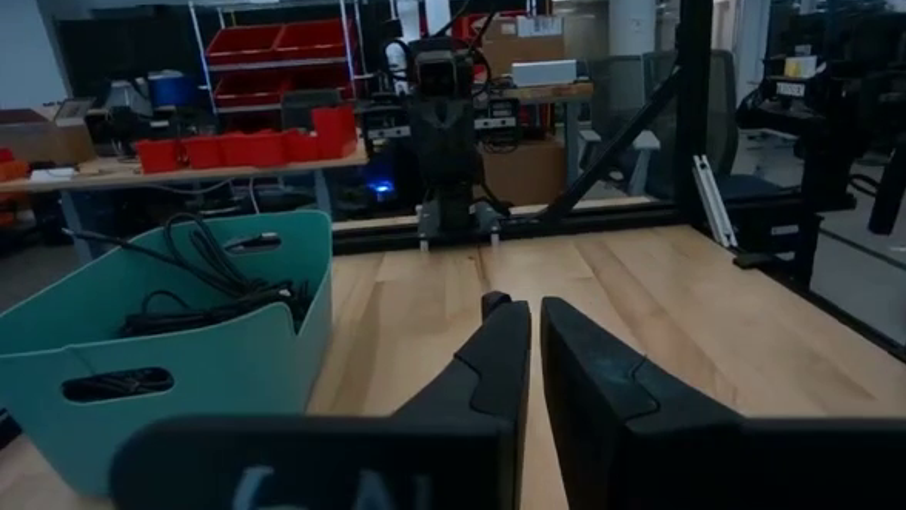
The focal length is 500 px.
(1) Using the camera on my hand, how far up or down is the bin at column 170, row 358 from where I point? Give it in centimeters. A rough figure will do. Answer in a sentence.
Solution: Viewed through the wrist-mounted camera, the bin at column 170, row 358 is displaced vertically from the gripper's boresight by 11 centimetres down.
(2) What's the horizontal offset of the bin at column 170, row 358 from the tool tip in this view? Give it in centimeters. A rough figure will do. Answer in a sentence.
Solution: Lining my fingers up with the bin at column 170, row 358 takes a sideways move of 20 centimetres to the left.
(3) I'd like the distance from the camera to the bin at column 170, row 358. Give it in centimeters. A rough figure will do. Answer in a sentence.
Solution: The z-distance from the camera to the bin at column 170, row 358 is 29 centimetres.
